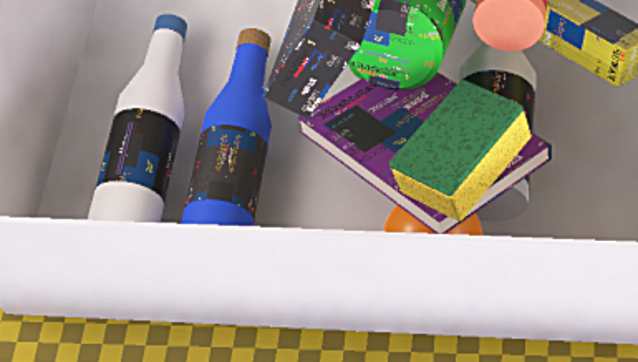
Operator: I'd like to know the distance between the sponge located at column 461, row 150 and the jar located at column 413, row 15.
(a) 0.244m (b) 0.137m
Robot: (b)
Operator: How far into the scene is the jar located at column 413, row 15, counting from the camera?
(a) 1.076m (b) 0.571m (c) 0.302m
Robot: (a)
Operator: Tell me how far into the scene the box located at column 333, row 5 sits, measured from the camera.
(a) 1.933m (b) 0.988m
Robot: (b)
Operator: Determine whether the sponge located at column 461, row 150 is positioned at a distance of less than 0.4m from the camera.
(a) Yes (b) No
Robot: (b)
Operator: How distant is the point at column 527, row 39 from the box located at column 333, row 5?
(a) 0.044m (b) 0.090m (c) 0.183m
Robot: (c)
